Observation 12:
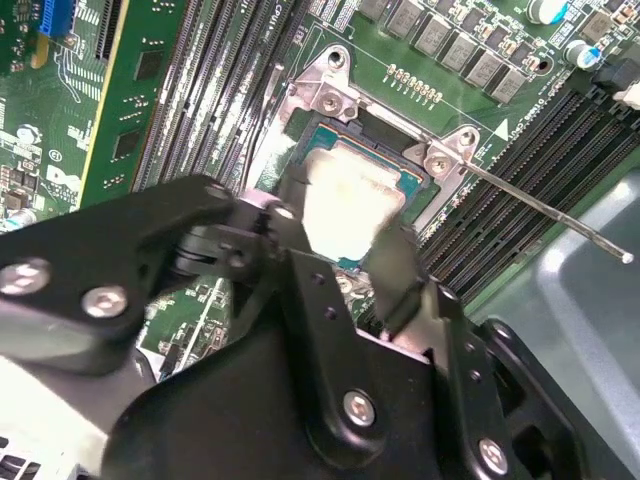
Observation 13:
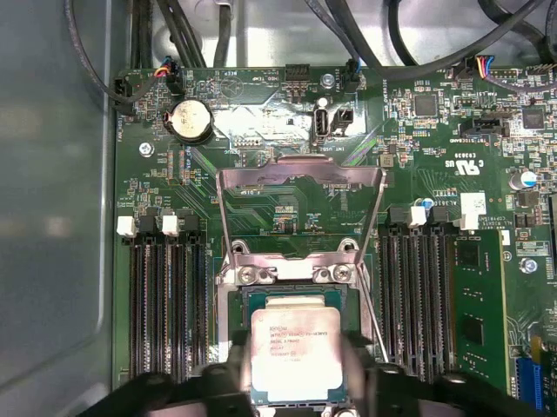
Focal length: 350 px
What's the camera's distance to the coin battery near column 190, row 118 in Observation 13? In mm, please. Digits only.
173

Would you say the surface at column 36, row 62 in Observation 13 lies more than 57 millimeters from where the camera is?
yes

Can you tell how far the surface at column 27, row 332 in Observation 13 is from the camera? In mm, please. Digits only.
115

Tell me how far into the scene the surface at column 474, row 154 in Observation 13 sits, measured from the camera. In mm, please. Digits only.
180

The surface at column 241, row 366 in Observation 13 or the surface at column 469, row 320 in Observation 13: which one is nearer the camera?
surface at column 241, row 366 in Observation 13

